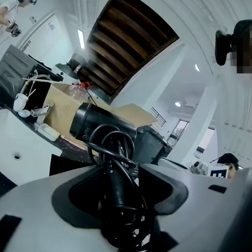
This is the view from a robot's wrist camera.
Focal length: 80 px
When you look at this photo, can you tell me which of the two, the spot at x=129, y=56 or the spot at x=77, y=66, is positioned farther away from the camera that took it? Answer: spot at x=129, y=56
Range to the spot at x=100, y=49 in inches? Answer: 56.0
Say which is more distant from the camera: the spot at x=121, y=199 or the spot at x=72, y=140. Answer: spot at x=72, y=140
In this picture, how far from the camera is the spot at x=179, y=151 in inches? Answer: 43.7
